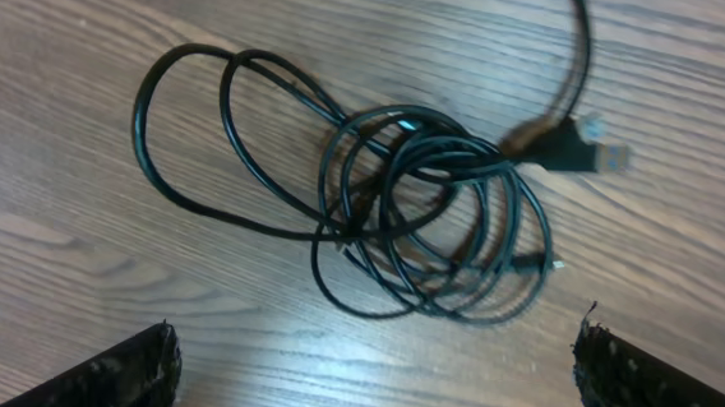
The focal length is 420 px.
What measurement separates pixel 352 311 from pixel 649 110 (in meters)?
0.227

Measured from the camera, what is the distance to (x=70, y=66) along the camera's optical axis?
0.265 metres

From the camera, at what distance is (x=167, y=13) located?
0.827ft

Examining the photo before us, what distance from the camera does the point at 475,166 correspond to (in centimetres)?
24.6

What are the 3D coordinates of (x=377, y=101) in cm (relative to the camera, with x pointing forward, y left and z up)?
(25.3, -0.9, 6.2)

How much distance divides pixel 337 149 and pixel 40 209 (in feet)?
0.684

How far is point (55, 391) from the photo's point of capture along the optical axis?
0.064 metres

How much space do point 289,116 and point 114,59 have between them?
11.4 cm

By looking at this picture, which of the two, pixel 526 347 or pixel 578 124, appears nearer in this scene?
pixel 578 124

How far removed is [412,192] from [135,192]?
18.3 cm

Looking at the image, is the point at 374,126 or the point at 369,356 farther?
the point at 369,356

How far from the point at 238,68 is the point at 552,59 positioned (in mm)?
188

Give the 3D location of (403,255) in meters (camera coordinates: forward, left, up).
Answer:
(0.275, -0.028, -0.035)

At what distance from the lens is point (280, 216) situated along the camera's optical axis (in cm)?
27.6

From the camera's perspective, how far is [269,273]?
28.6 cm

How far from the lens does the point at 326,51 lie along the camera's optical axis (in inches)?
9.80

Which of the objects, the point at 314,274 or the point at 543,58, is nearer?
the point at 543,58

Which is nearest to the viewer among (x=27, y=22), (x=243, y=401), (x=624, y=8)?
(x=624, y=8)

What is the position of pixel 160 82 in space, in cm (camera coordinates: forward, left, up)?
(26.2, 12.5, 7.5)

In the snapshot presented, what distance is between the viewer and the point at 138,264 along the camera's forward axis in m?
0.293

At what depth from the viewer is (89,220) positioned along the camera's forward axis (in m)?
0.288

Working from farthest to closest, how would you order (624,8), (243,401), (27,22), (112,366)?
(243,401) → (27,22) → (624,8) → (112,366)

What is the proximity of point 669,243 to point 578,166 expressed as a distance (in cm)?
8.1
